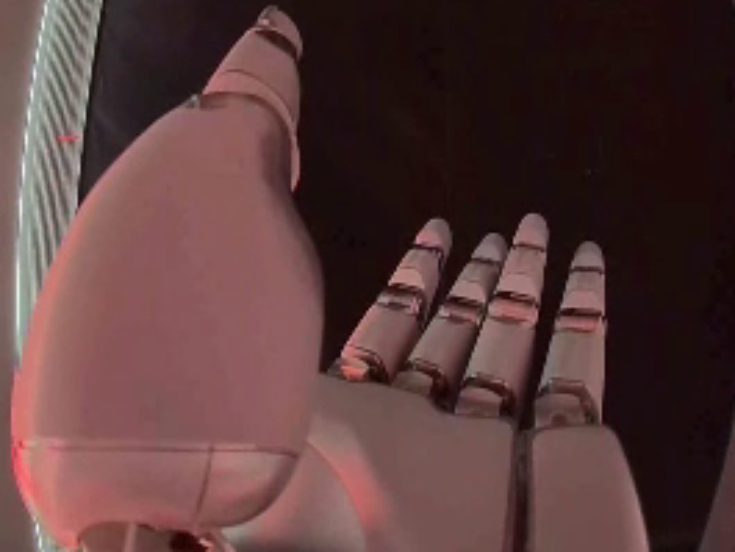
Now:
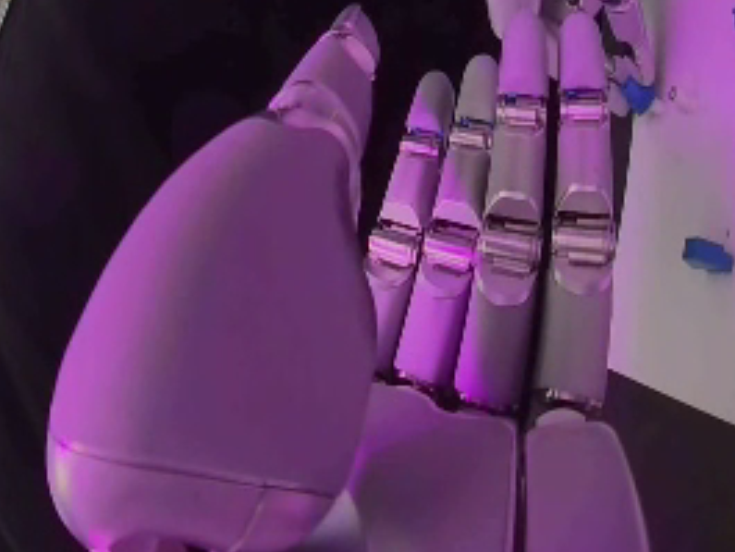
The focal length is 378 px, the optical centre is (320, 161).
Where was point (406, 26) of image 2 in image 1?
[486, 14]
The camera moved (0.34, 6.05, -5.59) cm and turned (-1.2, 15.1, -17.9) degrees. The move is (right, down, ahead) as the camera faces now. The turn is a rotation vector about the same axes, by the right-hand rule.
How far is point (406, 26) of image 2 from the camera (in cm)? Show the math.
Match in image 1: (486, 14)
Lens distortion: too large to triangulate
Depth by eye ≈ 61.4 cm
